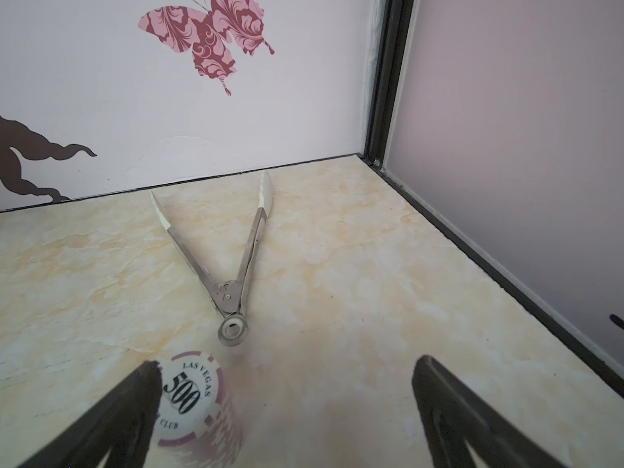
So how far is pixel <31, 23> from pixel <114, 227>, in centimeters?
25.9
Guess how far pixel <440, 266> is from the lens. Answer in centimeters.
29.1
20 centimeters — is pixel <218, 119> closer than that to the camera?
no
